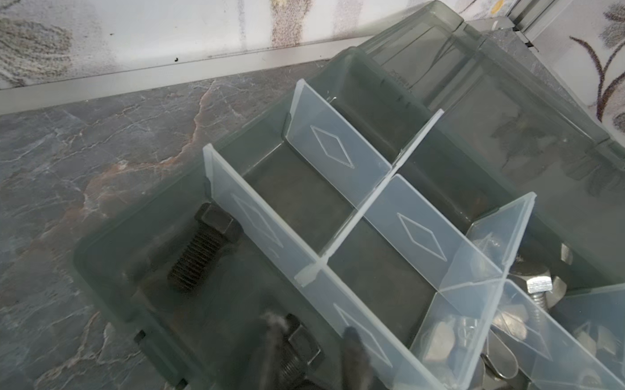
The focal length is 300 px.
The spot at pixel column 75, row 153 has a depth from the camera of 7 inches.
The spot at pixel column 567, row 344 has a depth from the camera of 6 inches.
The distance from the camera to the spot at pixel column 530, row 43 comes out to 16 inches.
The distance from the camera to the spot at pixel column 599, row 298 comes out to 7 inches.
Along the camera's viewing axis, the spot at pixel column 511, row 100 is 12 inches out.
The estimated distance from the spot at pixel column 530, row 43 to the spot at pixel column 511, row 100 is 7 inches.
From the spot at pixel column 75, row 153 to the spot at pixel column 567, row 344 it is 11 inches.
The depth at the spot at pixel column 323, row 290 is 6 inches.
